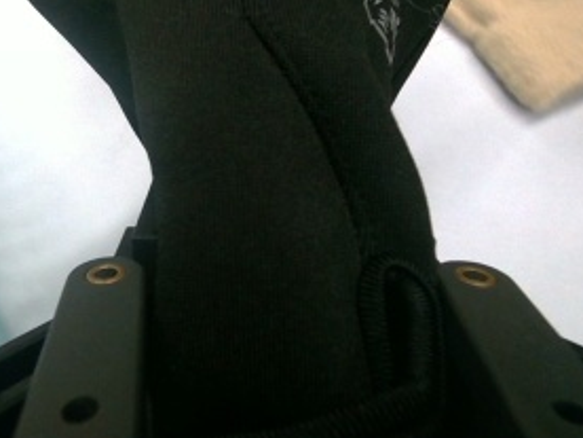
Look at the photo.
More than 180 millimeters between the camera and the black glove near 273,174?
A) No
B) Yes
A)
What's the camera's distance to the surface at 191,64?
A) 118 millimeters
B) 186 millimeters
C) 75 millimeters
C)
Quick one: the surface at 233,85 nearer the lens than the surface at 499,123?
A) No
B) Yes
B)
Q: distance between the surface at 191,64 and the black glove near 273,174, in mm?
24 millimeters.
please estimate depth for the surface at 180,354
A) 129 millimeters
B) 70 millimeters
C) 434 millimeters
D) 236 millimeters
B)
What depth does the camera see the surface at 189,45 at?
A) 196 millimeters
B) 122 millimeters
C) 47 millimeters
D) 76 millimeters
D)
Is the surface at 305,354 less than 200 millimeters from the camera?
A) Yes
B) No
A)
